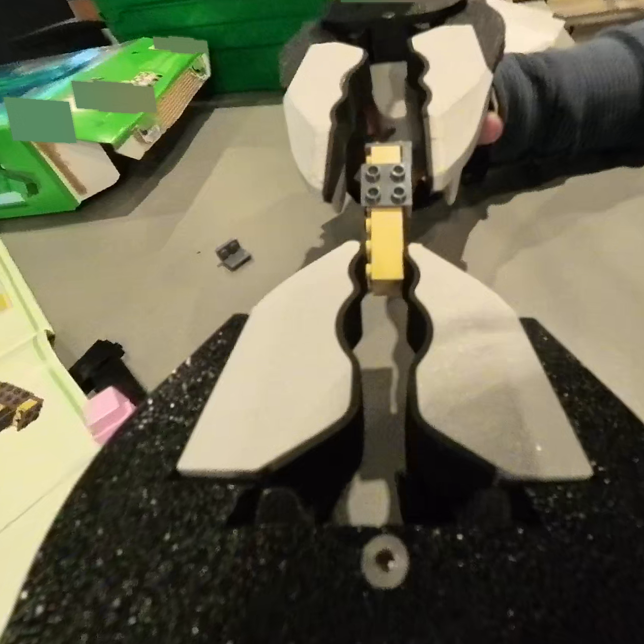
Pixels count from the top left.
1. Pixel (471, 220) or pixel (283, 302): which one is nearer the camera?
pixel (283, 302)
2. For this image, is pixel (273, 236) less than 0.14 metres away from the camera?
nope
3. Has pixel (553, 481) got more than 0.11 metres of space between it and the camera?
nope
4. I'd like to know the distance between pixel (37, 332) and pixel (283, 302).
0.221 metres
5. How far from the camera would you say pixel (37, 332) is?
0.263 metres
